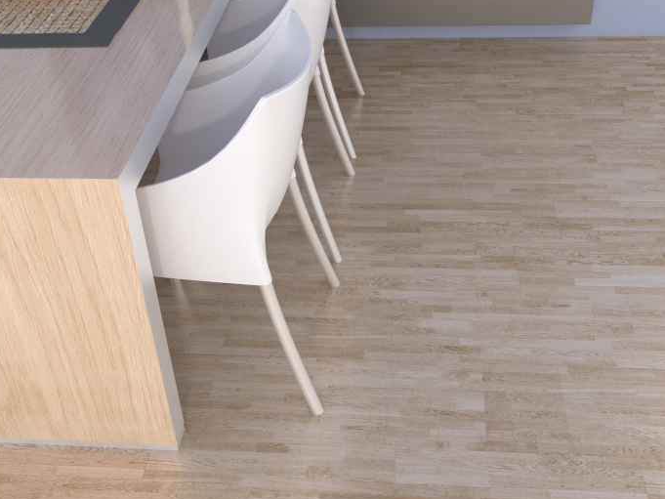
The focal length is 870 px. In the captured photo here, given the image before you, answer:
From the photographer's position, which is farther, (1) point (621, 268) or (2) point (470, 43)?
(2) point (470, 43)

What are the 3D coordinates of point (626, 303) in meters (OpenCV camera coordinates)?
(0.78, 0.14, 2.30)

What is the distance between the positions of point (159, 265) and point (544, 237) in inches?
48.1

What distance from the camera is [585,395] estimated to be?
6.67ft

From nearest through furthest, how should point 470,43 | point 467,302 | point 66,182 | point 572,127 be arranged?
point 66,182 < point 467,302 < point 572,127 < point 470,43

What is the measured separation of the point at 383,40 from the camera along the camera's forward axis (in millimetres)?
3767

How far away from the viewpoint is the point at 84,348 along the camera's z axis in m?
1.77

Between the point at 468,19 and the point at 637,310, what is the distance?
1763 mm

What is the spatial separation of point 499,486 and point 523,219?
1.02m

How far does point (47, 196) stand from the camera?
1555 millimetres

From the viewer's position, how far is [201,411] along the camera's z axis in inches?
80.3

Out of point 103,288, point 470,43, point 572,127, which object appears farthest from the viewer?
point 470,43

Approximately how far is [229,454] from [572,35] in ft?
8.41

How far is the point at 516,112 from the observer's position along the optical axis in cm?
318

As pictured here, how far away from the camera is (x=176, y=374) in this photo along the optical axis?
2144mm

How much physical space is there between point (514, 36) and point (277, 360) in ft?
7.09

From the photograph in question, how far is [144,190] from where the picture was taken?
172 cm

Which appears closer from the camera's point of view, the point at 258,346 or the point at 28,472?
the point at 28,472

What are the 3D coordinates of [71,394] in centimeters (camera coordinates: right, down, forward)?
(-57, 31, 186)

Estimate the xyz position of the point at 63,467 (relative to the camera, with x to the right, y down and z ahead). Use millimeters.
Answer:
(-602, 488, 1915)

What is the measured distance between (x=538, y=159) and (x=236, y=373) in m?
1.35

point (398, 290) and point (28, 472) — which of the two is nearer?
point (28, 472)

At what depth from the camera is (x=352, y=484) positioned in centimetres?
185
